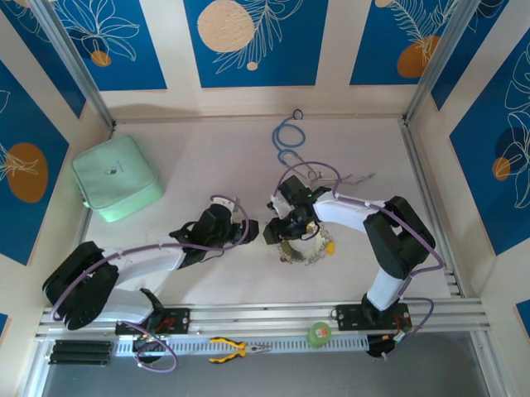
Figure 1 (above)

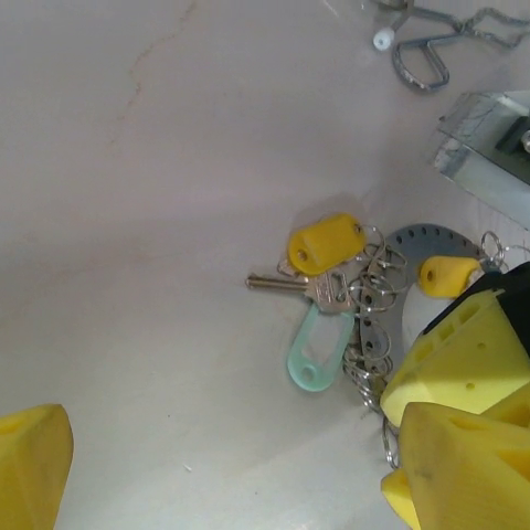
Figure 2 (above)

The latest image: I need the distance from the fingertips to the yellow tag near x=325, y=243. 127 millimeters
